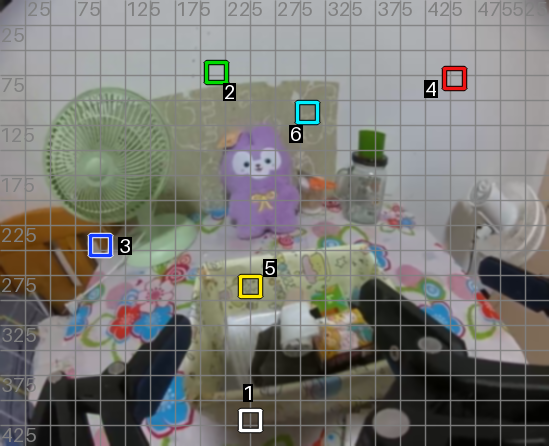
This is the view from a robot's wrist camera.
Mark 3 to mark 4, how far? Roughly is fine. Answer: About 105 cm
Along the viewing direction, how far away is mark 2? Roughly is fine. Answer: About 43 cm
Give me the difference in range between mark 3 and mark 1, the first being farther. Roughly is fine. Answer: About 36 cm
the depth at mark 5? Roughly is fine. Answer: About 28 cm
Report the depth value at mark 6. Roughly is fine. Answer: About 50 cm
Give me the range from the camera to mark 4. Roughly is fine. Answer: About 46 cm
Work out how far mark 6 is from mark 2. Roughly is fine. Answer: About 21 cm
